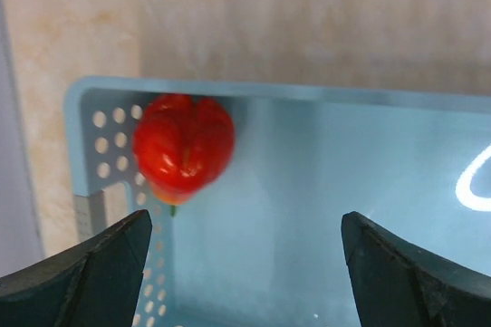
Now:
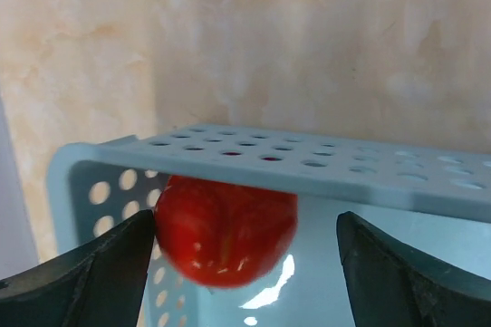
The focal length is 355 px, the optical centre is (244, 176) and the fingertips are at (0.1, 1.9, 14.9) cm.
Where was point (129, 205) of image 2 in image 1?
[120, 135]
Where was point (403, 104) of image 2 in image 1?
[315, 64]
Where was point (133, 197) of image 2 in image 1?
[122, 129]
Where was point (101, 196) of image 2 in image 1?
[101, 122]
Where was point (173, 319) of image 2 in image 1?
[152, 240]
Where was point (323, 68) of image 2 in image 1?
[260, 41]
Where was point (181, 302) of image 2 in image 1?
[159, 228]
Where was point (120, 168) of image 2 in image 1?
[115, 100]
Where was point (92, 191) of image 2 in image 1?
[95, 116]
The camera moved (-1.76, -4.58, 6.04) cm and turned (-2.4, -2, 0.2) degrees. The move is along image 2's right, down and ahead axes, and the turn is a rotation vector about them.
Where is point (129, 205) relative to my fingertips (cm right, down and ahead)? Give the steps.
Same point in image 1: (120, 135)
Lens distortion: small
Corrected for the turn = (120, 135) rotated by (2.4, 2, -0.2) degrees = (133, 121)
Parallax in y = 121 - 205 = -84 px
Pixels from centre = 121 - 176 = -55 px
Depth = (focal length * move down - pixels from centre * move ahead) / parallax = (355 * (-4.58) - (-55) * 6.04) / (-84) = (-1625.9 - (-332.2)) / (-84) = -1293.7 / (-84) = 15.4 cm
Right of the camera = (x - centre x) * depth / focal length = (129 - 244) * 15.4 / 355 = -5.0 cm
Down from the camera = (y - centre y) * depth / focal length = (205 - 176) * 15.4 / 355 = 1.3 cm
Offset = (right, down, depth) - fingertips = (-5.0, 1.3, 15.4) - (0.1, 1.9, 14.9) = (-5.1, -0.6, 0.5) cm
If I closed now, would that point be between the fingertips? no
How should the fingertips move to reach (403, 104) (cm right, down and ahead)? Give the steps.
Same point in image 1: (315, 64)
Lens distortion: small
Corrected for the turn = (315, 64) rotated by (2.4, 2, -0.2) degrees = (329, 46)
Parallax in x = 329 - 403 = -74 px
Pixels from centre = 329 - 244 = 85 px
Depth = (focal length * move right - pixels from centre * move ahead) / parallax = (355 * (-1.76) - 85 * 6.04) / (-74) = (-624.8 - 513.4) / (-74) = -1138.2 / (-74) = 15.4 cm
Right of the camera = (x - centre x) * depth / focal length = (403 - 244) * 15.4 / 355 = 6.9 cm
Down from the camera = (y - centre y) * depth / focal length = (104 - 176) * 15.4 / 355 = -3.1 cm
Offset = (right, down, depth) - fingertips = (6.9, -3.1, 15.4) - (0.1, 1.9, 14.9) = (6.8, -5.0, 0.5) cm
If I closed now, would that point be between the fingertips? no
